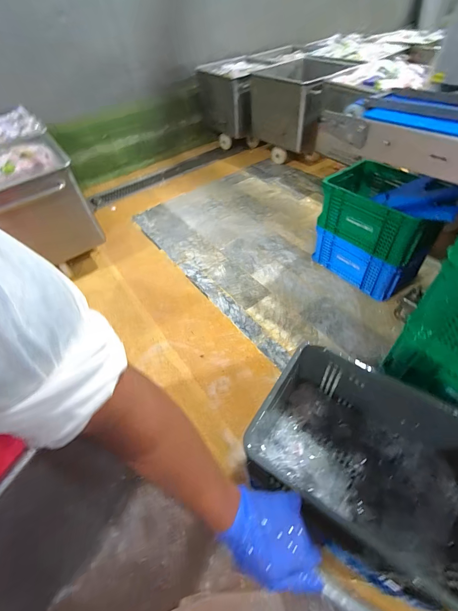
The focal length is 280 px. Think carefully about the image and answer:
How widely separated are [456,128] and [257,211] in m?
1.46

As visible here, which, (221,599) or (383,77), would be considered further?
(383,77)

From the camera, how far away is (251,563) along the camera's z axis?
0.34m

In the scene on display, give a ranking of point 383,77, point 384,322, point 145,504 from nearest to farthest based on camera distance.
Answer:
point 145,504 → point 384,322 → point 383,77

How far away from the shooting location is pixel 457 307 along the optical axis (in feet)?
2.19

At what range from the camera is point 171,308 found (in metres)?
1.58

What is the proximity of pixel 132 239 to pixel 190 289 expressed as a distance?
764mm

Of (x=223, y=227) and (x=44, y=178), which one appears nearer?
(x=44, y=178)

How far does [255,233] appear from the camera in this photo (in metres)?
2.03

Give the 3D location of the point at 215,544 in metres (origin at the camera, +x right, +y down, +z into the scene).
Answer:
(-0.036, 0.637, 0.765)

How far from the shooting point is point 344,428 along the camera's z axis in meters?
0.87

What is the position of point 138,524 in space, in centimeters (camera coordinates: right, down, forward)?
(-24.7, 59.7, 78.0)

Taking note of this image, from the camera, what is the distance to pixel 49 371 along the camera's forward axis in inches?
7.11

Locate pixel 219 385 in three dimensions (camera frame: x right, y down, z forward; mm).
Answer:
(-41, 362, 1286)

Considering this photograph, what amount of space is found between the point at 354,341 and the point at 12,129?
2687 mm

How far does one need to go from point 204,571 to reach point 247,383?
2.145ft

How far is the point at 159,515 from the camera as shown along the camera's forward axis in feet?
2.59

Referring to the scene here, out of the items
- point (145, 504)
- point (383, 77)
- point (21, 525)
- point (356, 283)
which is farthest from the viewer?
point (383, 77)

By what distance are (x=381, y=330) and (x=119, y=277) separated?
1491mm

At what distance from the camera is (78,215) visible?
1.56m

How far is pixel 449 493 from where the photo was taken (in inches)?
28.34

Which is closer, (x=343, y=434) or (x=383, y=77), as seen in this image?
(x=343, y=434)

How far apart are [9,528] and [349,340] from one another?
1.32 m
